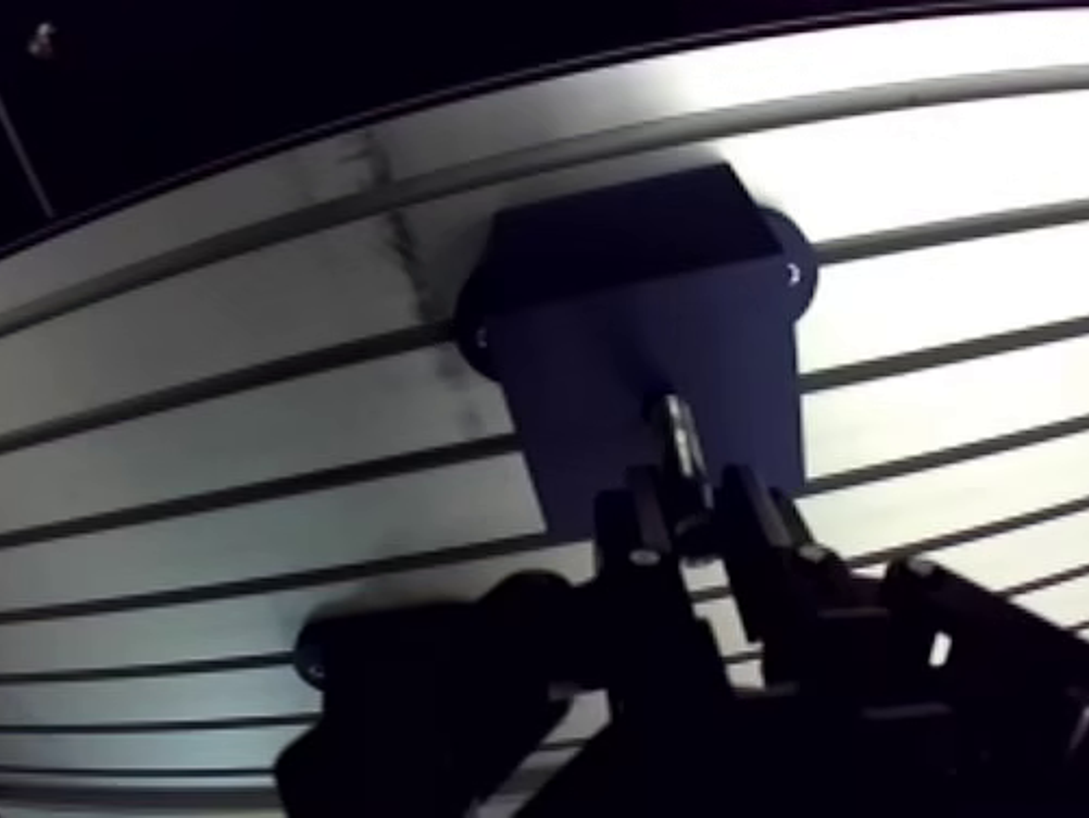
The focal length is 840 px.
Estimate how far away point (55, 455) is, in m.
0.307
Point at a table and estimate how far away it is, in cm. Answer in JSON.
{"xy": [1018, 155], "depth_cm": 23.6}
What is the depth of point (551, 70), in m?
0.231
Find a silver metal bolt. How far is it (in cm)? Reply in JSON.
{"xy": [677, 431], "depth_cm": 19.1}
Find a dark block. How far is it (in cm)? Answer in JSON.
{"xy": [594, 327], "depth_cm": 19.7}
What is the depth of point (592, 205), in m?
0.237
